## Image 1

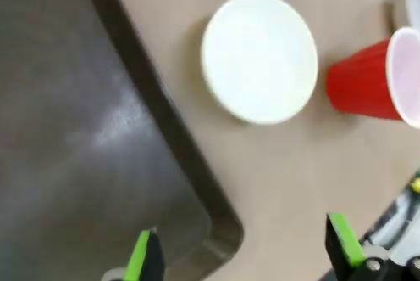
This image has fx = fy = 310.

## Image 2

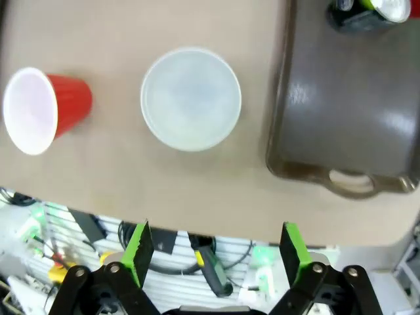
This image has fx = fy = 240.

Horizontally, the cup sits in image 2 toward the left.
